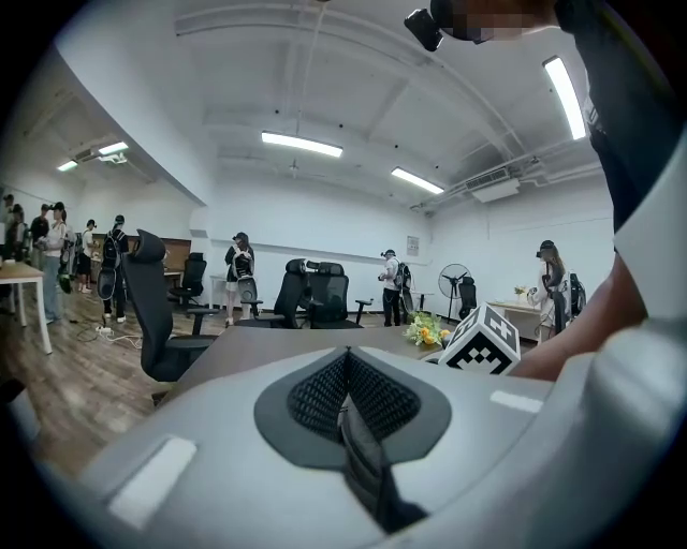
- What's the camera depth reading for the spot at <210, 249>, in meters?
= 2.75
- Give the depth of the spot at <248, 207> relative to the camera. (Unit: meters)
= 2.99
- How far is the spot at <331, 189> from me, looking through this camera, in meters?
= 3.55
